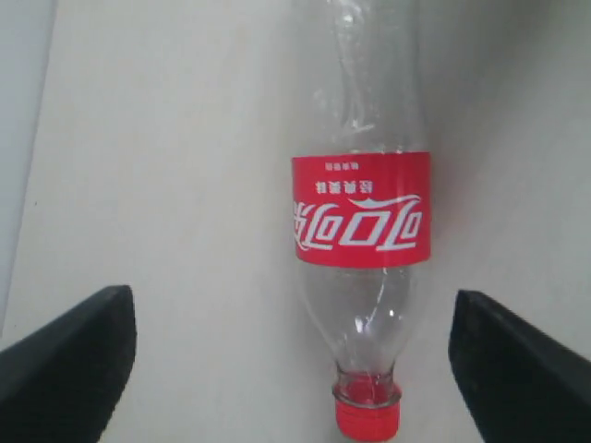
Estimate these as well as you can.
The distance from the camera to the surface at (116, 241) is 12.7 in.
The distance from the camera to the surface at (389, 397) is 8.2 in.
How much farther the surface at (161, 325) is than the surface at (81, 313) from the camera: 8.4 in.
The distance separating the surface at (88, 274) and the surface at (389, 397) is roughly 9.3 in.
The Euclidean distance from the surface at (161, 325) to the surface at (81, 313) measures 9.0 in.
The surface at (116, 241) and the surface at (255, 269) are 4.4 in apart.
The extra depth of the surface at (88, 274) over the surface at (236, 298) is 2.1 in.
The distance from the camera to the surface at (255, 269) is 10.9 in.
